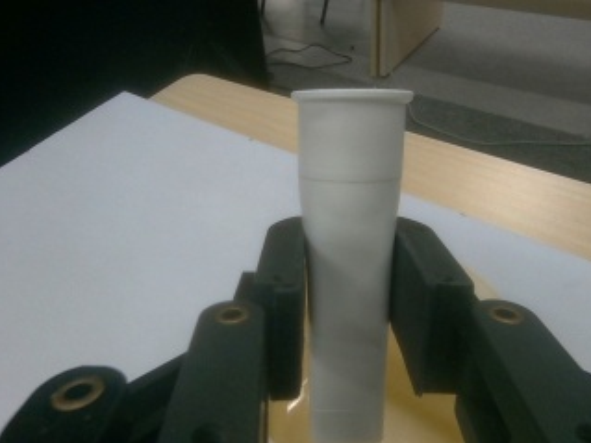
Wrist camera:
**Question:** From where this photo was taken, how far away is the point at (425,171)?
**Answer:** 0.347 m

**Question:** Between the point at (556,251) and the white tube located at (351,230), what's the distance?
**Answer:** 0.238 m

**Question:** How far apart, point to point, are the point at (417,269) and the point at (362,395)?
**Answer:** 0.031 m

